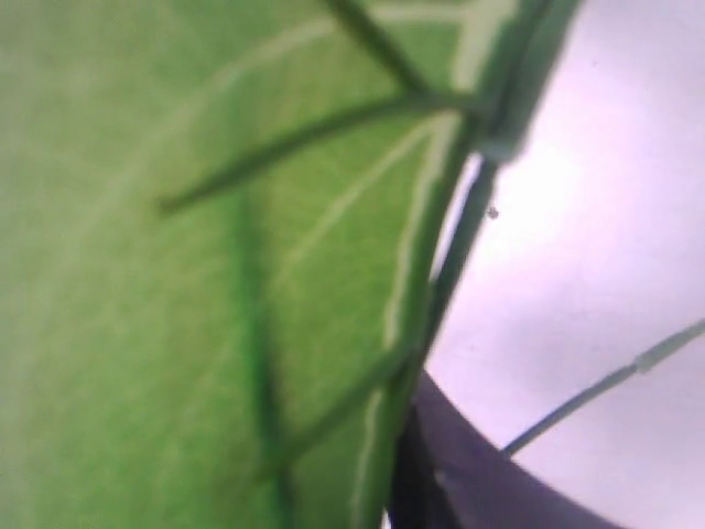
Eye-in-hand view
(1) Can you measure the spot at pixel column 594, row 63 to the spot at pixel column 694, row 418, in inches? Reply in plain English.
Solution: The distance is about 4.5in.
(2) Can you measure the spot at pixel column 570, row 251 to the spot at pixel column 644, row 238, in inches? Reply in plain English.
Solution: The distance is about 0.9in.
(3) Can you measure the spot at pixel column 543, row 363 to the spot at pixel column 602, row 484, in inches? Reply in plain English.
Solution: The distance is about 1.8in.
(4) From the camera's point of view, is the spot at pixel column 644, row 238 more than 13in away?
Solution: no
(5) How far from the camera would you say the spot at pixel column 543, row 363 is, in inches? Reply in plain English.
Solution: That's 6.7in.
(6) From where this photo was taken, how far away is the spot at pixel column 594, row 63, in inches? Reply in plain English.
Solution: 6.1in from the camera.
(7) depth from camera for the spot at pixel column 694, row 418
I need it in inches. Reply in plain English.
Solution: I'd estimate 6.8in.
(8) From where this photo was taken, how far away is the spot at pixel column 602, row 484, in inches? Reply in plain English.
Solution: It's roughly 6.9in from the lens.
